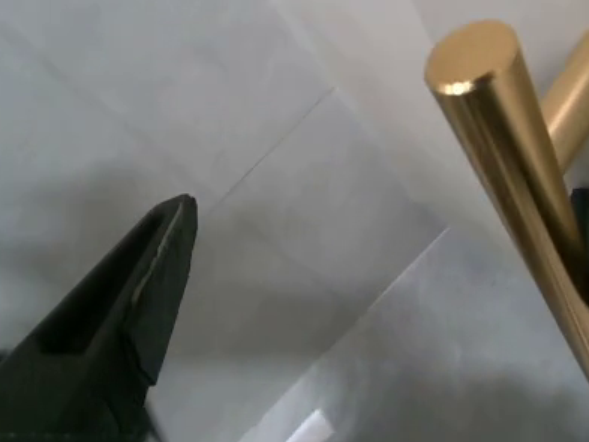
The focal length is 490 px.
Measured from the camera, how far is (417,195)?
75.4 centimetres

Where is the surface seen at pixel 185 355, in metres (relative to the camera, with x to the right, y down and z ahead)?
(-0.162, 0.202, 0.757)

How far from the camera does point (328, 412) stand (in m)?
0.827

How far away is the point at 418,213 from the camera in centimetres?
78.5

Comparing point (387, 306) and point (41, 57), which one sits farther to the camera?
point (387, 306)

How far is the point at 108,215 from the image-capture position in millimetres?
585

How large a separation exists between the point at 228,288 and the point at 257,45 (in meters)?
0.340

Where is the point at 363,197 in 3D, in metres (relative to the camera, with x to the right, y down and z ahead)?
(0.102, -0.035, 0.714)

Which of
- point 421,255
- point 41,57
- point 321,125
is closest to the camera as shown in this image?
point 41,57

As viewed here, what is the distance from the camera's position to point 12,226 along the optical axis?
1.810 ft

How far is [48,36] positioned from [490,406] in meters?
0.685

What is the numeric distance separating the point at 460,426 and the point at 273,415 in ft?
1.181

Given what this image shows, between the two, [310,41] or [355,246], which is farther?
[355,246]

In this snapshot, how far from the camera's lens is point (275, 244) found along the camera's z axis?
0.700 meters

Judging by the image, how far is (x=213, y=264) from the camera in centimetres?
67.8

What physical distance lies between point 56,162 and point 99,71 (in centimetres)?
10.8

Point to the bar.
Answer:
(514,177)

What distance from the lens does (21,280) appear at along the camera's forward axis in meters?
0.591
